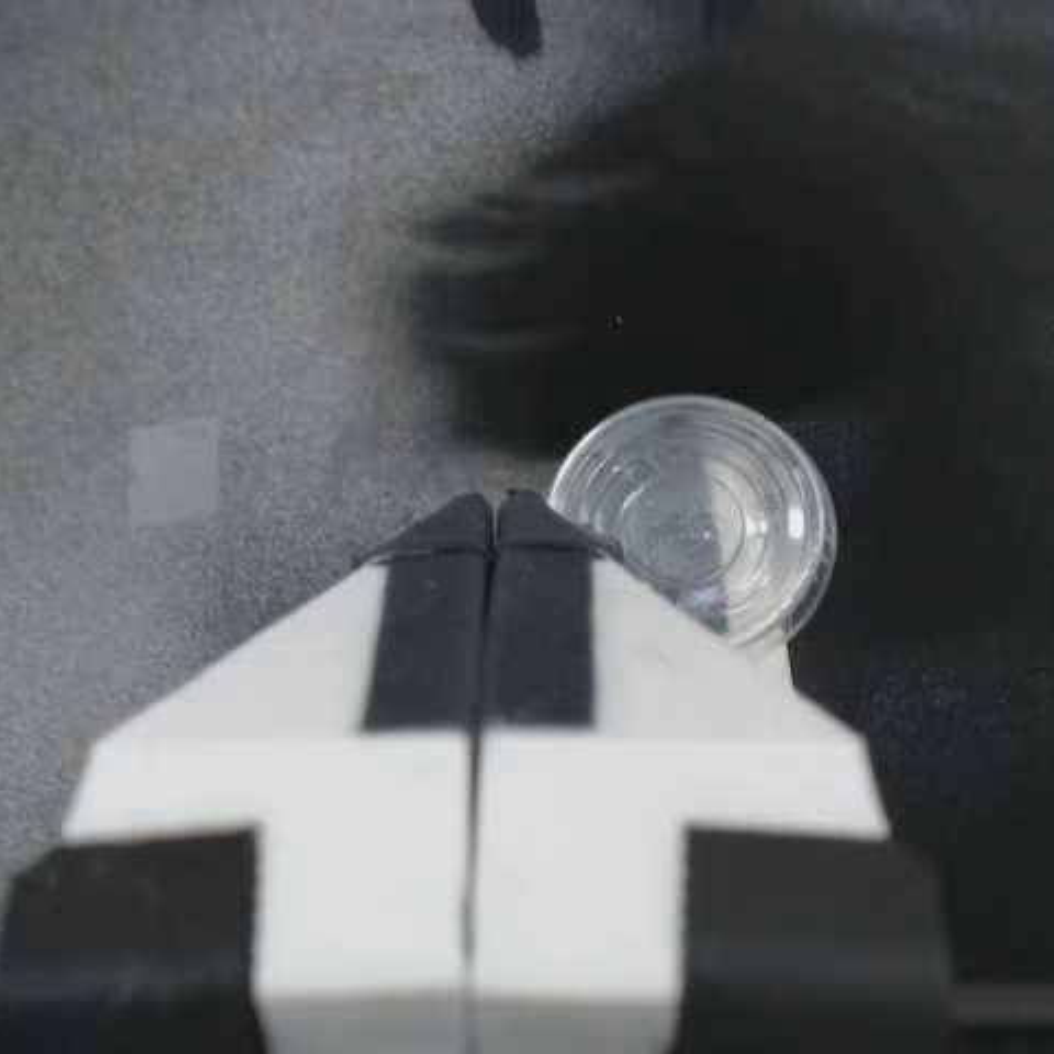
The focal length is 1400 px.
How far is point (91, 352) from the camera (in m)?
0.29
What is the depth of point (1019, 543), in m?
0.25
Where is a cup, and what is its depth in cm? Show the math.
Location: (697, 521)
Endpoints: (599, 422), (827, 590)
Apparent size = √((827 - 599)² + (590 - 422)²) = 283 px
Actual size ≈ 5.0 cm
Depth = focal length · actual size / apparent size = 1400 · 5.0 / 283 = 24.7 cm
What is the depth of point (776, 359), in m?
0.27
